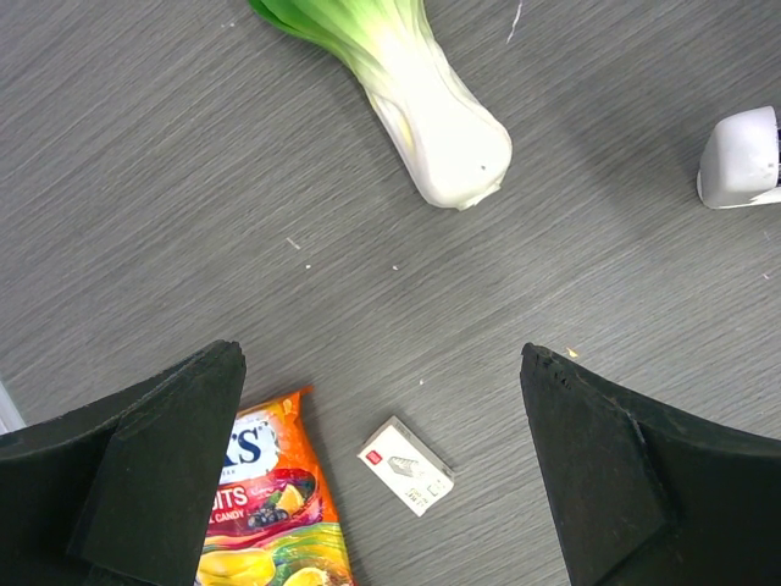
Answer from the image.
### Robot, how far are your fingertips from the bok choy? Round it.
Approximately 13 cm.

